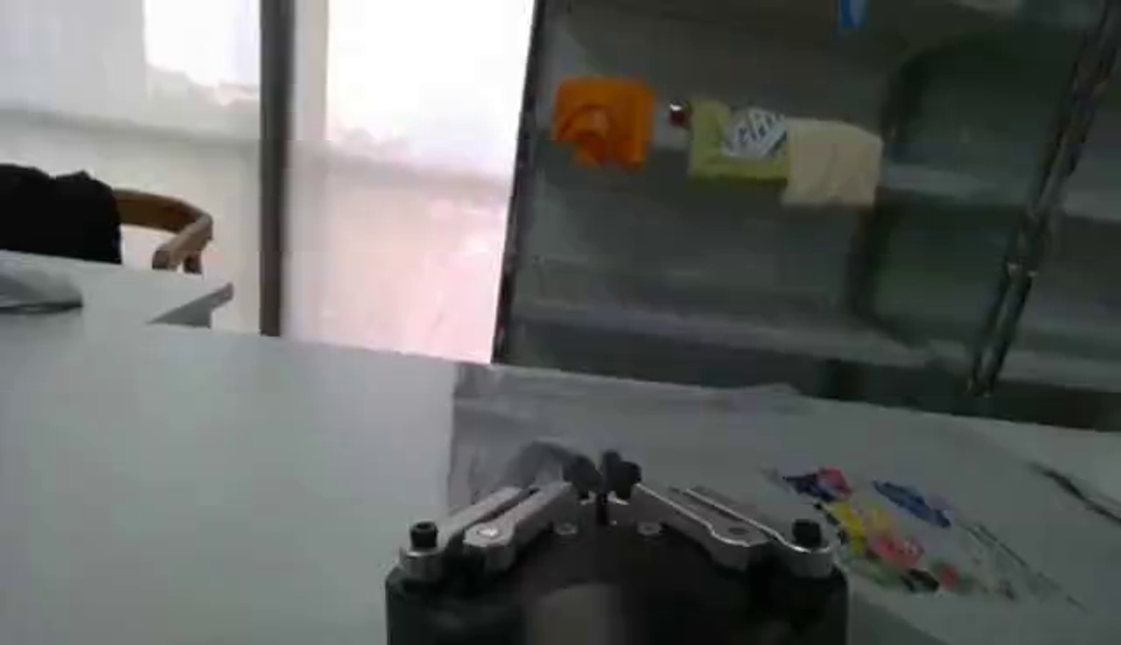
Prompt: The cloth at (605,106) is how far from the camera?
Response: 104.5 cm

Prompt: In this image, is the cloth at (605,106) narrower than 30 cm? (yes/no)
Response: yes

